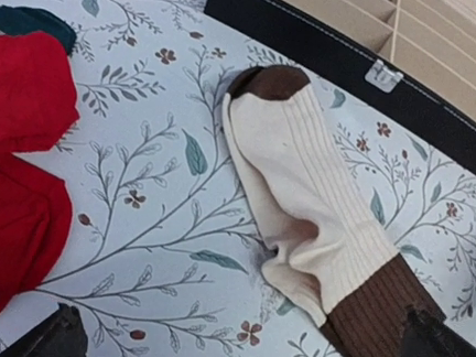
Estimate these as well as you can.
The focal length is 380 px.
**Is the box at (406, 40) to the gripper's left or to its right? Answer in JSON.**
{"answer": "right"}

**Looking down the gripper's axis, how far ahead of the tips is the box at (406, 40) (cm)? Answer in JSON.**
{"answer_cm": 28.0}

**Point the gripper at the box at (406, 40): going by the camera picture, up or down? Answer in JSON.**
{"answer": "up"}

